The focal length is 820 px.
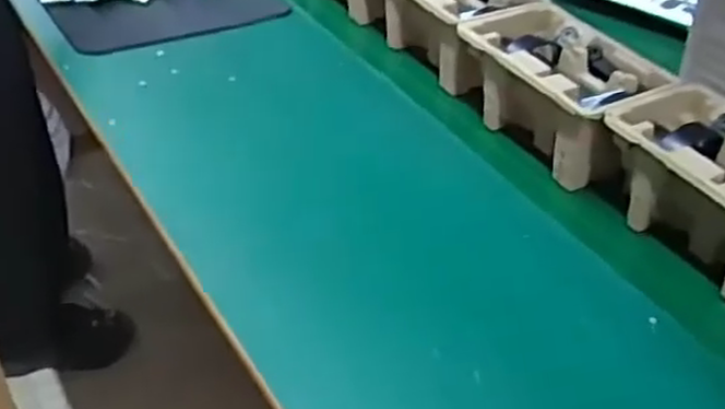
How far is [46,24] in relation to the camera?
1150 millimetres

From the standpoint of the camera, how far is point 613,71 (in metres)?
0.93

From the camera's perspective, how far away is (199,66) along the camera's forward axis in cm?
106.2

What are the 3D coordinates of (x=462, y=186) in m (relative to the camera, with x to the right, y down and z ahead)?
(0.111, -0.020, 0.899)

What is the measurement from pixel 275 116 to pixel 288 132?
28mm

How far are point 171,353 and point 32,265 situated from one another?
28.0 cm

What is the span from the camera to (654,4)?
4.308ft

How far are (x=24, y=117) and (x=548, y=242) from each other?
2.829ft

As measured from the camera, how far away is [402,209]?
3.107 ft

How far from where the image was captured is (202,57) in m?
1.08

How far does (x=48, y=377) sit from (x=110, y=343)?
13.5 cm

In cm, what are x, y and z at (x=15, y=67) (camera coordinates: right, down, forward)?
(-50.2, -19.8, 124.3)

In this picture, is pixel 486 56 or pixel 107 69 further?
pixel 107 69

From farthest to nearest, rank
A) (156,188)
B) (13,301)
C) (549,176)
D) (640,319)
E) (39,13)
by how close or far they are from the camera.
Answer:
(13,301) → (39,13) → (156,188) → (549,176) → (640,319)

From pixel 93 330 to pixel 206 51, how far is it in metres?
0.74

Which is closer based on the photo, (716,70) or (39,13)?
(716,70)

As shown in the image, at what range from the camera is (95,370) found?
5.458ft

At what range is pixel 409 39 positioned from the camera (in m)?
1.11

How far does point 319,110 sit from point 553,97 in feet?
0.98

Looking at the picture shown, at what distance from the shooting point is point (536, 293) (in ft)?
2.71

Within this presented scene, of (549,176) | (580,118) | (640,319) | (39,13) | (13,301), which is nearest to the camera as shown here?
(640,319)

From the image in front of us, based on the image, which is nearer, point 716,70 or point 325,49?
point 716,70

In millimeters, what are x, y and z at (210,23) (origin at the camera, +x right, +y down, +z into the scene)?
(-216, -258, 1204)
